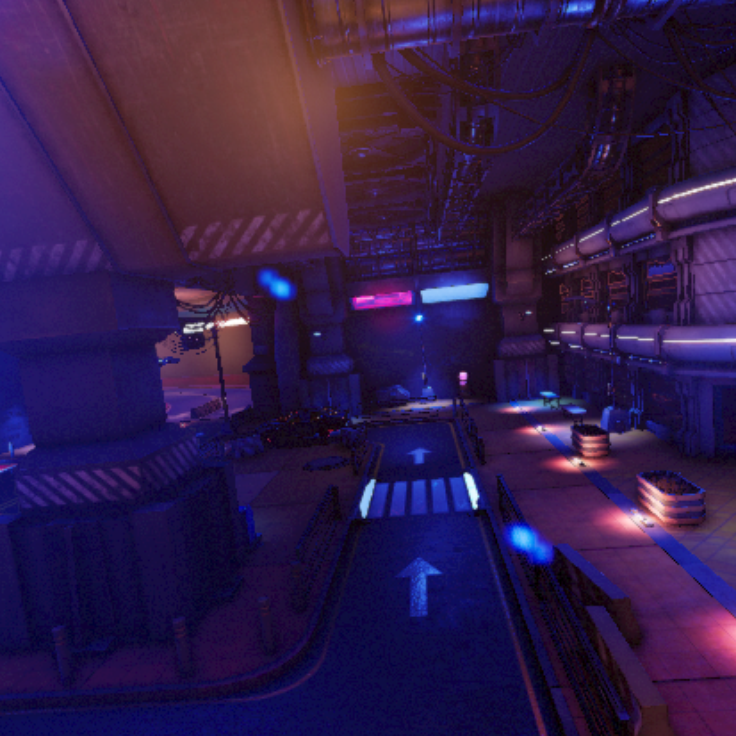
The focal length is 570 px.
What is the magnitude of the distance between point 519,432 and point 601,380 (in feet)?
20.4

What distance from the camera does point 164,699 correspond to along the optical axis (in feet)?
31.9

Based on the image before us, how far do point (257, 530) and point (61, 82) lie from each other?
1264cm

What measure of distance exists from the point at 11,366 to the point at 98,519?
34310mm

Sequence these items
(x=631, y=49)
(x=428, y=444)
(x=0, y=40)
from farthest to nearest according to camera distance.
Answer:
(x=428, y=444), (x=631, y=49), (x=0, y=40)

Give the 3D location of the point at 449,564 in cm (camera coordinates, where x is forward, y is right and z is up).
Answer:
(1384, 205, -489)

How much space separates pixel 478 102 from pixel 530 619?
1204 cm

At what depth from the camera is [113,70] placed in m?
8.59

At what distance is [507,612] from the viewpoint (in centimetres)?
1128

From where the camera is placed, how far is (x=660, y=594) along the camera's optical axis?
35.8 ft

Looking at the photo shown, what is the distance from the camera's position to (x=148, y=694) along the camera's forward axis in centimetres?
974

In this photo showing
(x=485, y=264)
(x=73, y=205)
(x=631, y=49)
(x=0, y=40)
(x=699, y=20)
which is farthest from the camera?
(x=485, y=264)

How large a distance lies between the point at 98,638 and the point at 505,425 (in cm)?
2189

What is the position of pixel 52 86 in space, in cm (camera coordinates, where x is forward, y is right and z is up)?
(876, -462, 411)

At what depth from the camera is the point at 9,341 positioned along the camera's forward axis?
1167cm

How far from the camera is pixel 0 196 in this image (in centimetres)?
1015

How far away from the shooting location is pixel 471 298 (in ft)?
131

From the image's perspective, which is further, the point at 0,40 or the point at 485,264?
the point at 485,264

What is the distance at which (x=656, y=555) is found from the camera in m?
12.6

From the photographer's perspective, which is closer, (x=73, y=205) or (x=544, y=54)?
(x=73, y=205)

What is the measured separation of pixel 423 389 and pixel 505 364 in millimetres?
6197

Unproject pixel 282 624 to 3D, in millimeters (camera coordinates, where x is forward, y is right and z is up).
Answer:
(11463, -1730, -5269)

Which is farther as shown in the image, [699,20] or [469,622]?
[699,20]
